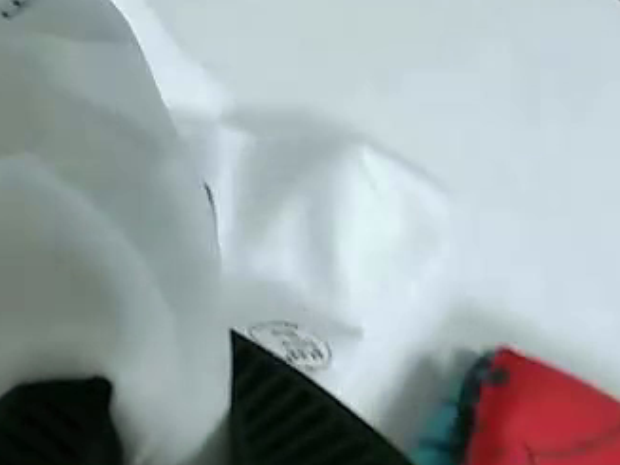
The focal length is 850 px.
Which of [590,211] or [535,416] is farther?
[590,211]

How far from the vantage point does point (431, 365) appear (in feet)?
1.177

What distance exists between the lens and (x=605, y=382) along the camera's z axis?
0.384 metres

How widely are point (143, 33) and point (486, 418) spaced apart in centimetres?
20.0

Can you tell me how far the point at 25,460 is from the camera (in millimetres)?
100

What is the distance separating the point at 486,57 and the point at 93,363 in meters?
0.313

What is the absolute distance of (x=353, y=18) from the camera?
37.8 cm

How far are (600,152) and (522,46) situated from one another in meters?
0.060

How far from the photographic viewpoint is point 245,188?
347 mm

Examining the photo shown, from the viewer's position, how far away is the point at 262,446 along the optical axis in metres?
0.108

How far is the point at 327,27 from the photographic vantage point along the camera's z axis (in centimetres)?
37.3

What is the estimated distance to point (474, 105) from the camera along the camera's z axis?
38.9 cm

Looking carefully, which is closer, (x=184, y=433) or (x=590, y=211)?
(x=184, y=433)

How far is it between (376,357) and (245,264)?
0.215ft

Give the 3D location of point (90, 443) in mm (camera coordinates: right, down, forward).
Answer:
(-27, 26, 104)

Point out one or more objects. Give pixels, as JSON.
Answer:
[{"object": "white shirt", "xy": [27, 223]}]

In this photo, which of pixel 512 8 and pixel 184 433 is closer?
pixel 184 433

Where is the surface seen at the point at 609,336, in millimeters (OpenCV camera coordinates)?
(129, 45, 389)
